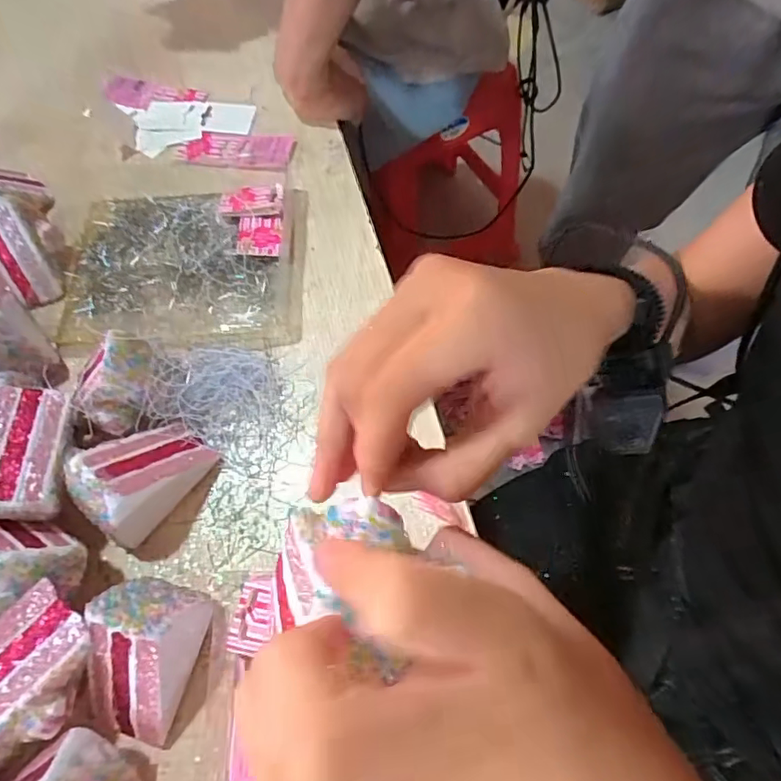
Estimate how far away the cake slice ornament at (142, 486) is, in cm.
36.9
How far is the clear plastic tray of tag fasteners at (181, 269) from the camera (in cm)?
47.0
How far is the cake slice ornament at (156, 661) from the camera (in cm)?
31.8
